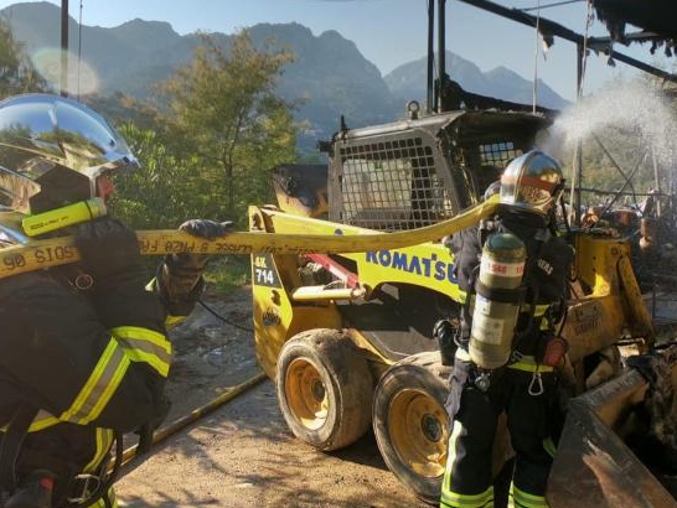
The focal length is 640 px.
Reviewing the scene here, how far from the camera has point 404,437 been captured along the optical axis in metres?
4.06

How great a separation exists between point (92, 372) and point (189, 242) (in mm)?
708

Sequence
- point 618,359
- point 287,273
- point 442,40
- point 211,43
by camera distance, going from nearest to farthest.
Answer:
point 618,359 < point 287,273 < point 442,40 < point 211,43

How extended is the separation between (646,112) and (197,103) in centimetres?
946

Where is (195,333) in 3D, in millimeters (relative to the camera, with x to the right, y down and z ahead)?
(-1765, 995, 8239)

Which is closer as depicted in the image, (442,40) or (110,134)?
(110,134)

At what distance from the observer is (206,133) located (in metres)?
14.6

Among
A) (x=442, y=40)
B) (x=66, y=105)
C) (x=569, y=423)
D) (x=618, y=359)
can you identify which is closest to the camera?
(x=66, y=105)

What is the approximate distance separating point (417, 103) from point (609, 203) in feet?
24.6

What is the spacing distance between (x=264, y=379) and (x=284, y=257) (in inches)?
75.5

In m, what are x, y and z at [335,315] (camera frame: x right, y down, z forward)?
(-0.01, 0.47, 4.97)

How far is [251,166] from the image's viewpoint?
48.1 ft

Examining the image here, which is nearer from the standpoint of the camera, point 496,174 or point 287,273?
point 496,174

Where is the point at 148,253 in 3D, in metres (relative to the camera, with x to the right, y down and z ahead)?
(-0.63, 0.00, 2.21)

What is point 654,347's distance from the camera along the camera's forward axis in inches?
145

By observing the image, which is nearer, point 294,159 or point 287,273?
point 287,273

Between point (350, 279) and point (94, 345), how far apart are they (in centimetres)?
307

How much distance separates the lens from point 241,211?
1395 cm

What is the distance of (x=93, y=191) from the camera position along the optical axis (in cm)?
195

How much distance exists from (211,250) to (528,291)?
160 centimetres

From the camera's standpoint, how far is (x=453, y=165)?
3853mm

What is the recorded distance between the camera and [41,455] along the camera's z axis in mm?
1799

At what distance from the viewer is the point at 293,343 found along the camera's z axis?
189 inches
